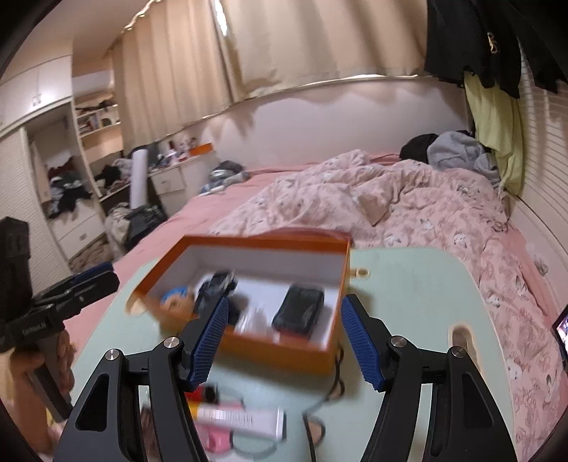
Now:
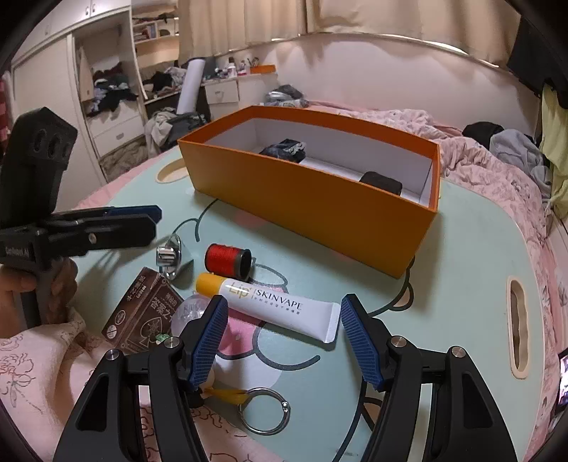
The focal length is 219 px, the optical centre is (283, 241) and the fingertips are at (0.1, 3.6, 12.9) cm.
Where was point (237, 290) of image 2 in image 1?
[208, 413]
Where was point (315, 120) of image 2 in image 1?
[240, 243]
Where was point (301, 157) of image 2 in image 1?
[233, 286]
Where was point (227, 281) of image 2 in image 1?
[200, 406]
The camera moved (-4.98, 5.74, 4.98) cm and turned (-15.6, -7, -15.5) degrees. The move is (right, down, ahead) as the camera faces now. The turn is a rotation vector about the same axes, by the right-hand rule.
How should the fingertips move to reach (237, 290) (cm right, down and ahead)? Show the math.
In image 1: (208, 413)
Lens distortion: too large to triangulate
Depth by eye ≈ 13.1 cm
Right of the camera ≈ -2.9 cm
Down from the camera ≈ 3.0 cm
Offset = (right, down, depth) - fingertips = (-2.9, 3.0, 13.1) - (0.1, 3.6, 12.9) = (-3.0, -0.6, 0.2) cm
Between the fingers? maybe
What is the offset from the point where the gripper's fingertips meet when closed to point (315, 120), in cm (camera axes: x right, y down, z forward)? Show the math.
In image 1: (240, 243)
Lens distortion: too large to triangulate
Depth by eye ≈ 22.6 cm
Right of the camera ≈ 3.7 cm
Down from the camera ≈ -14.1 cm
Offset = (right, down, depth) - fingertips = (3.7, -14.1, 22.6) - (0.1, 3.6, 12.9) = (3.6, -17.7, 9.7) cm
Between the fingers? no
